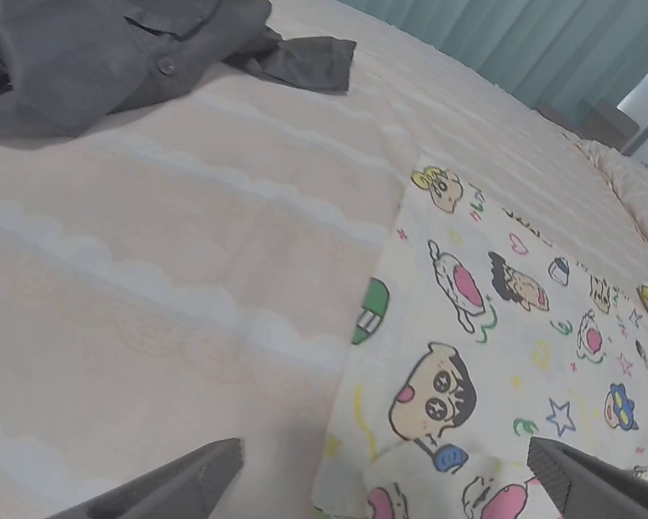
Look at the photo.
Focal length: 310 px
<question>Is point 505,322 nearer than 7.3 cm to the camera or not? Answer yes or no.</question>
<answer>no</answer>
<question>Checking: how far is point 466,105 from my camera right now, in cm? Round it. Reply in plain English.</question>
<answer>The estimated depth of point 466,105 from the camera is 47 cm.</answer>
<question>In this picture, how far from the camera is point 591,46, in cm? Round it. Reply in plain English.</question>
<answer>Point 591,46 appears at a camera distance of 94 cm.</answer>
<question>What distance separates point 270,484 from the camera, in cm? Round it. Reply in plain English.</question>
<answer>Point 270,484 has a depth from the camera of 8 cm.</answer>
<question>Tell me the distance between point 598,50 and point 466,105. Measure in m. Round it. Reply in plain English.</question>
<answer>In the real scene, point 598,50 and point 466,105 are separated by 1.32 m, point to point.</answer>
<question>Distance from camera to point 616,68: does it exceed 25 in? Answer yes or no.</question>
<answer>yes</answer>
